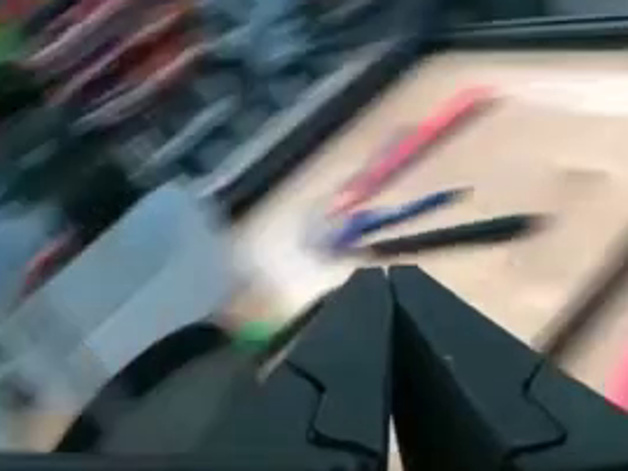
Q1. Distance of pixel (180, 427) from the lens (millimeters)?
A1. 313 millimeters

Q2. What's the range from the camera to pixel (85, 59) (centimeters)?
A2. 229.5 centimeters

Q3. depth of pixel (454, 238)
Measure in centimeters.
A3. 46.5 centimeters

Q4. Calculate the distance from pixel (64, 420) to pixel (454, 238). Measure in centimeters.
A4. 36.1 centimeters

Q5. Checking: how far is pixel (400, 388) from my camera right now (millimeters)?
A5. 89 millimeters

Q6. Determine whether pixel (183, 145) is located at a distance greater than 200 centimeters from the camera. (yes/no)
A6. yes

